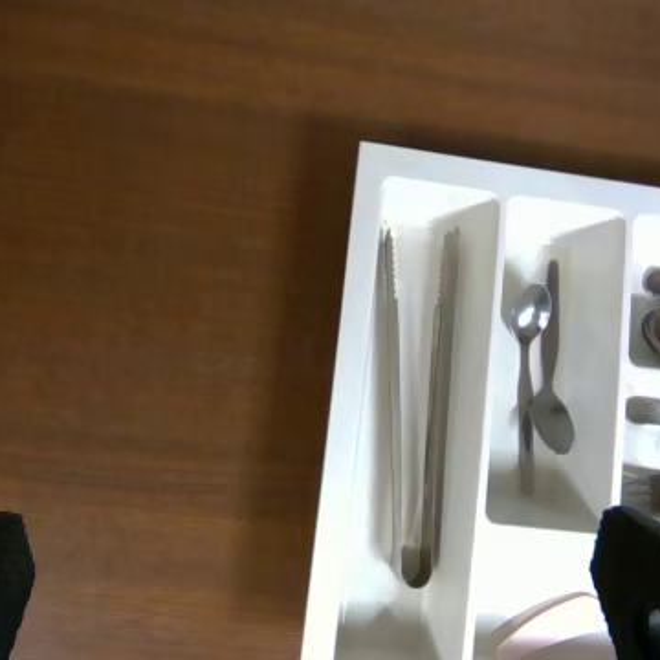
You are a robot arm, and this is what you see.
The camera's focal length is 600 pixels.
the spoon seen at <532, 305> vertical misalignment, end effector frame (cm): down 8.9
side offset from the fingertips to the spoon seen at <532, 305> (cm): right 14.5
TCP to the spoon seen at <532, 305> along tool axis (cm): 29.9
